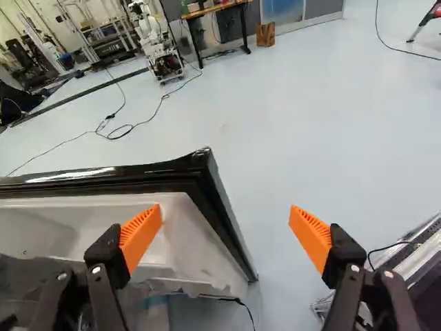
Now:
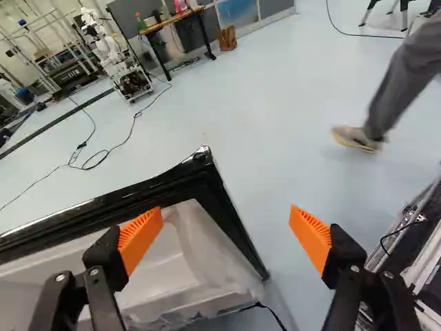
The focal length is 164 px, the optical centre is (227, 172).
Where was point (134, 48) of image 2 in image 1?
[173, 32]
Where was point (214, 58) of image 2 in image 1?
[249, 52]
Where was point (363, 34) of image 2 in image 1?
[409, 51]
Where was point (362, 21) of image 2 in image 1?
[411, 38]
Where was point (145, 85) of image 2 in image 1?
[177, 69]
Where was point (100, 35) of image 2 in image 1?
[144, 14]
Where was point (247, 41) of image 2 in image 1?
[285, 40]
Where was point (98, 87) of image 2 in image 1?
[134, 65]
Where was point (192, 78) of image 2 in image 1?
[223, 70]
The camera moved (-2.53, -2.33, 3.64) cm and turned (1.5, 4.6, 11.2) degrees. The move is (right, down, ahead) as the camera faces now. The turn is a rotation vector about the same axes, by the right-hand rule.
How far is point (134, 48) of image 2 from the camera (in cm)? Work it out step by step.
In image 1: (173, 32)
Lens distortion: small
Without the rotation = (173, 32) rotated by (-1.5, -4.6, -11.2) degrees = (133, 49)
Disparity in x = 133 − 134 = -1 px, too small to triangulate
Estimated depth ≈ 271.1 cm
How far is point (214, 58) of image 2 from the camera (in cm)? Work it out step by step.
In image 1: (249, 52)
Lens distortion: small
Without the rotation = (249, 52) rotated by (-1.5, -4.6, -11.2) degrees = (213, 58)
Disparity in x = 213 − 214 = -1 px, too small to triangulate
Estimated depth ≈ 281.8 cm
